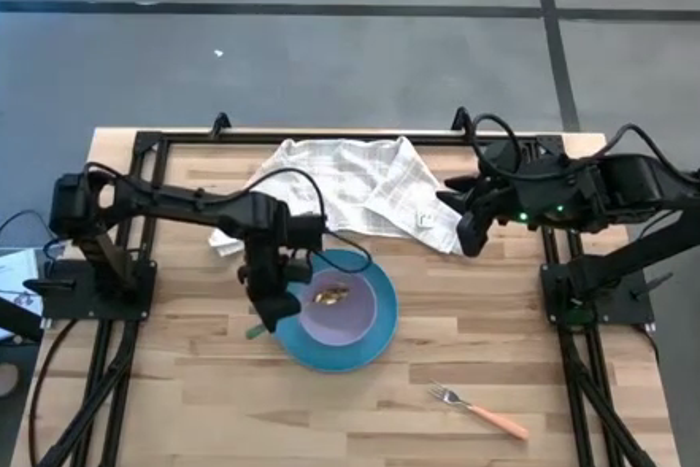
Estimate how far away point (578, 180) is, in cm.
52.7
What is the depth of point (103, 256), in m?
0.82
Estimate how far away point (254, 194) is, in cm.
77.6
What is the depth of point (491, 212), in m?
0.66
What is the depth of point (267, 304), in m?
0.80
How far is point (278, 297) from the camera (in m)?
0.81
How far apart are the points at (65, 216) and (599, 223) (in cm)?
68.0
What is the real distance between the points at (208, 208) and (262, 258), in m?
0.14
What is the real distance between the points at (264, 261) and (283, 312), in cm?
9.2
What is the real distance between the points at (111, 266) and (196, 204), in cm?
24.6
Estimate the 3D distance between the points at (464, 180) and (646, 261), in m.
0.35
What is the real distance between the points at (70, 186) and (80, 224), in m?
0.06
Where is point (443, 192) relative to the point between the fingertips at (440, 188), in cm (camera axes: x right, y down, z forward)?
0.0, 0.8, -2.3
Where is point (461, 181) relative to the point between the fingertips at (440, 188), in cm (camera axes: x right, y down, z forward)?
2.7, -0.8, -1.4
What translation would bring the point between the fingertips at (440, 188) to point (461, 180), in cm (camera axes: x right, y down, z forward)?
2.6, -1.0, -1.7
